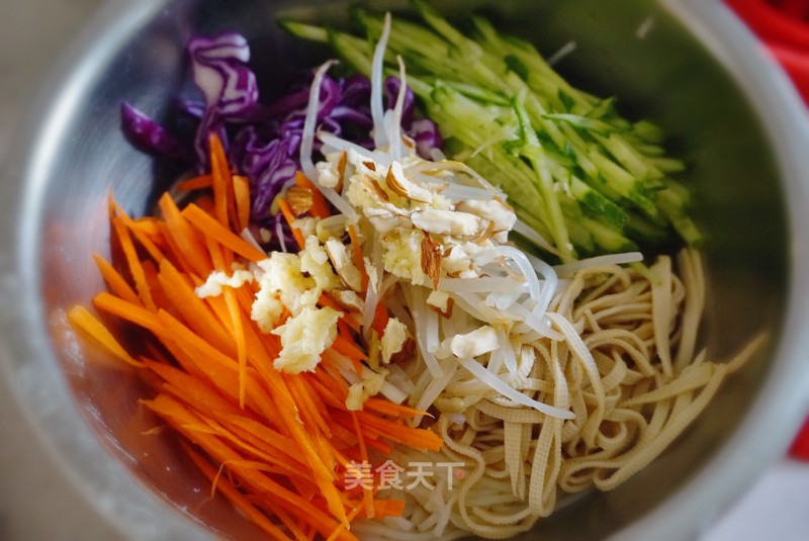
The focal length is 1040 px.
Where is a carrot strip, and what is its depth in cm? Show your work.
Pixel: (234, 320)
Opposite edges: (209, 239), (244, 407)
Size in the image = √((244 − 209)² + (407 − 239)²) = 172 px
True size ≈ 4.9 cm
Distance = focal length × true size ÷ size in the image = 1040 × 4.9 ÷ 172 = 29.6 cm
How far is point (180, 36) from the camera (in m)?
0.31
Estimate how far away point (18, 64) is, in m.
0.39
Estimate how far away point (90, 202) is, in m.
0.30
